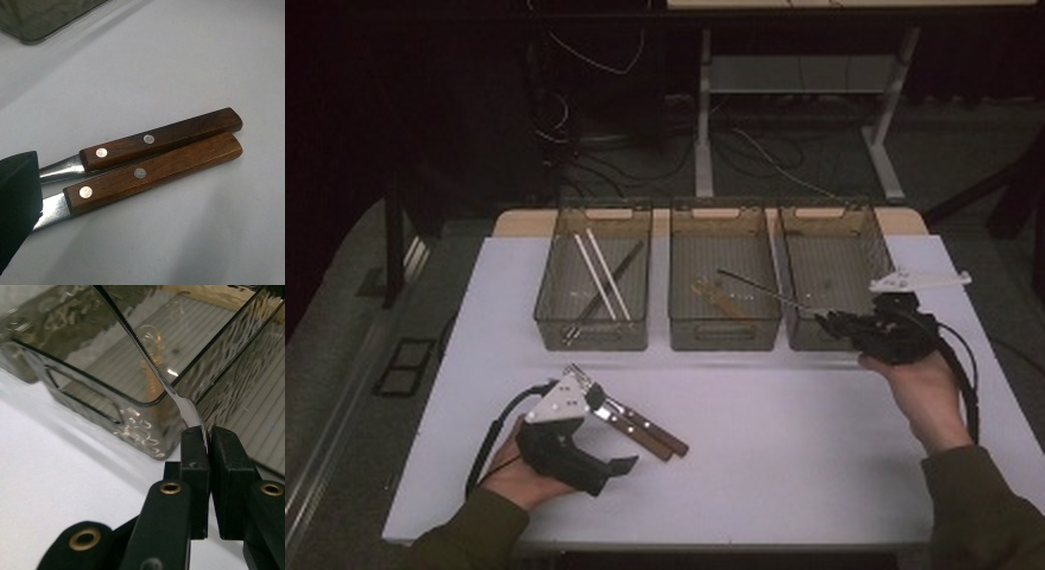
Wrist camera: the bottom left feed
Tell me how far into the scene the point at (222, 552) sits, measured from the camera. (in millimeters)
173 mm
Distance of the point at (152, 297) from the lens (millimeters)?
365 mm
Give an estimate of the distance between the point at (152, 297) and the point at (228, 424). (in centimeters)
23.3 cm
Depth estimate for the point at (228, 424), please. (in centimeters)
23.3 cm
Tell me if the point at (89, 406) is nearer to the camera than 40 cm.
Yes
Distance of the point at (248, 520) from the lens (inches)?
2.7 in
